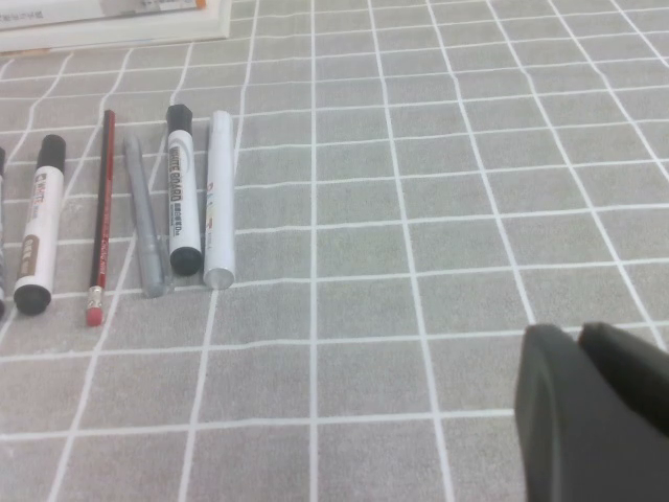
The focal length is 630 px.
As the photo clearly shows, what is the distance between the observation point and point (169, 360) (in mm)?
274

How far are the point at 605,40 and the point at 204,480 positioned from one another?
0.41 meters

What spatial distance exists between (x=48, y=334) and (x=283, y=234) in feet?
0.40

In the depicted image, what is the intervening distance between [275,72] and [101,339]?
0.807 feet

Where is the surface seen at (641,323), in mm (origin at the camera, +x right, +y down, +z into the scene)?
(134, 28, 271)

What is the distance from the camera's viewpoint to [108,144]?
389mm

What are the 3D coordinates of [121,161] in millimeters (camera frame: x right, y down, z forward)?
(-123, -58, 384)

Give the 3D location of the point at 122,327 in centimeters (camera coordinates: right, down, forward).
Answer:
(-9.3, 3.2, 28.9)

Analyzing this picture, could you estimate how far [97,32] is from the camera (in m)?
0.50

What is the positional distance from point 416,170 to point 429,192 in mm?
21

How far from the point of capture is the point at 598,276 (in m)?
0.29

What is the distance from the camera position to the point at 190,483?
0.23m

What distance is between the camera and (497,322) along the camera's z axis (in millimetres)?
277

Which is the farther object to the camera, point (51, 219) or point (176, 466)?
point (51, 219)

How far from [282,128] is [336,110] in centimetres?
3.8

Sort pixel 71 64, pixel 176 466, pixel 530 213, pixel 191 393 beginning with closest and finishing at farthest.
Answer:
pixel 176 466 < pixel 191 393 < pixel 530 213 < pixel 71 64

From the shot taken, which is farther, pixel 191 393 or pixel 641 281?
pixel 641 281

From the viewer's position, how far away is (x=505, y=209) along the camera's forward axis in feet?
1.08

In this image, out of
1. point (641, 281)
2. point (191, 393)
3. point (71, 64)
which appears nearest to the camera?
point (191, 393)

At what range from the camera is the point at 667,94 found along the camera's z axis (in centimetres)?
39.7

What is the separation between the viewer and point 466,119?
392mm

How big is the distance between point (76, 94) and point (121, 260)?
0.608ft
